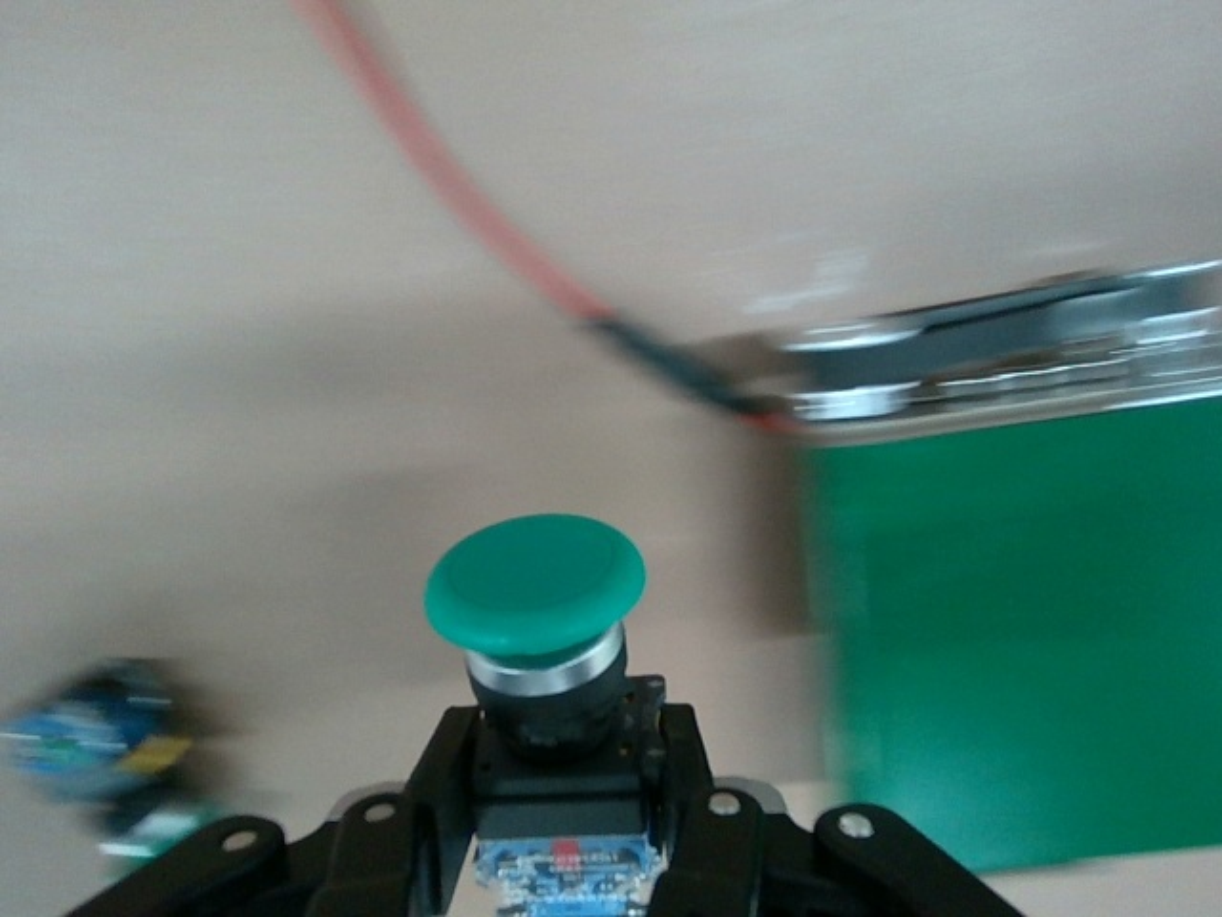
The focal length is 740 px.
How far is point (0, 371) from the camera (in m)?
0.246
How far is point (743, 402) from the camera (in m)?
0.250
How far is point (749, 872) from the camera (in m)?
0.096
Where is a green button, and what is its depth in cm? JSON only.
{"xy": [531, 583], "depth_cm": 13.1}
